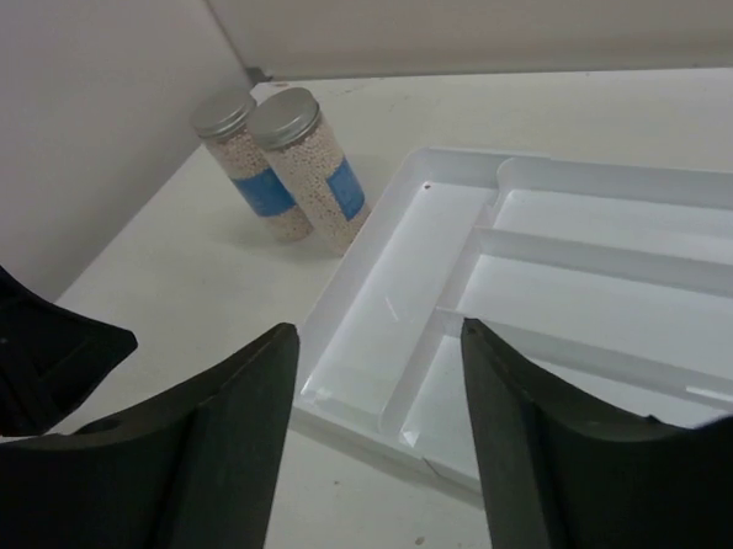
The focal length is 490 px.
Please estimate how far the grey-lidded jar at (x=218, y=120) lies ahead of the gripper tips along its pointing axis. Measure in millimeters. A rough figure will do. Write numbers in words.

Two hundred seventy-seven millimetres

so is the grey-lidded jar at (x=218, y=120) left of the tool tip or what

Yes

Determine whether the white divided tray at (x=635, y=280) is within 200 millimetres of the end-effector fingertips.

No

